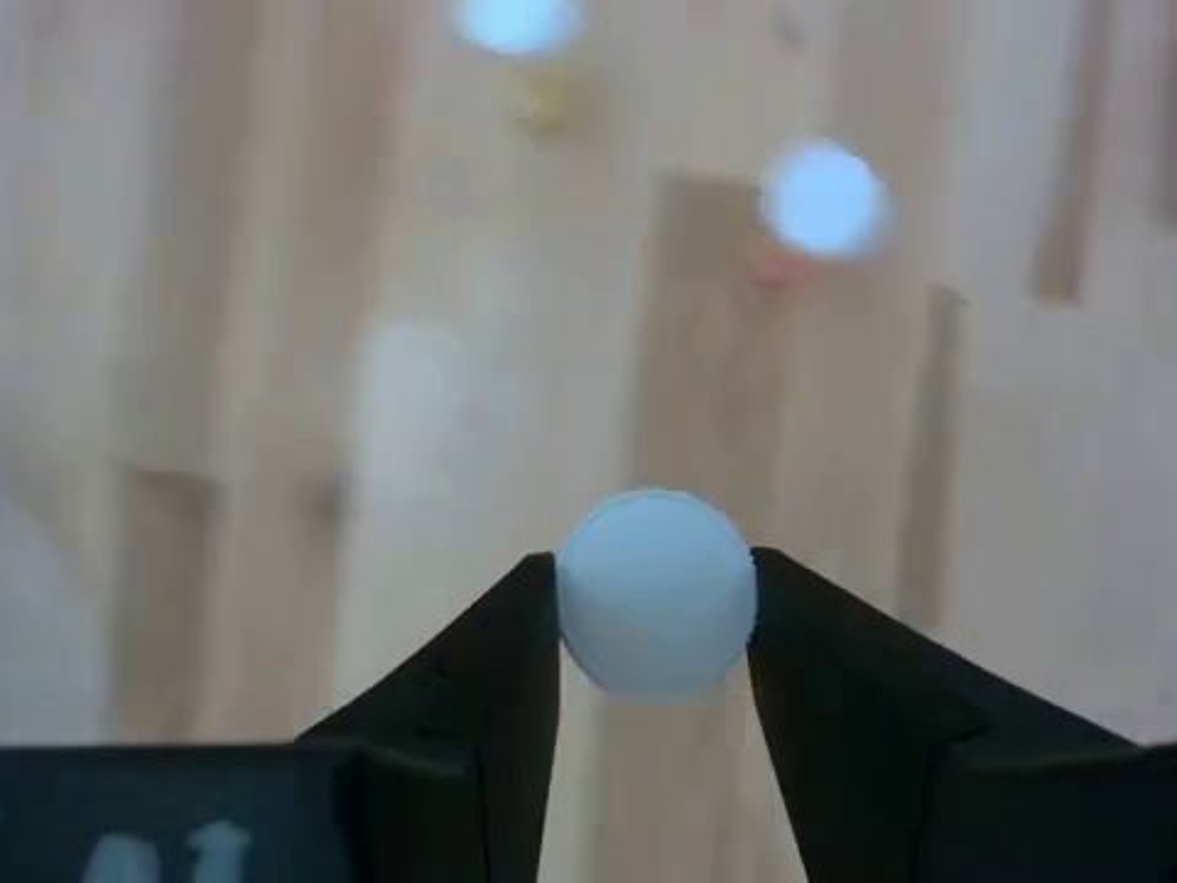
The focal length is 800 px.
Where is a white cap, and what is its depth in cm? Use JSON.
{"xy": [658, 599], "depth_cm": 9.8}
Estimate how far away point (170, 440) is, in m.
0.265
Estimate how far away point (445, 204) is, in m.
0.258
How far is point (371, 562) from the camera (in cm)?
26.3
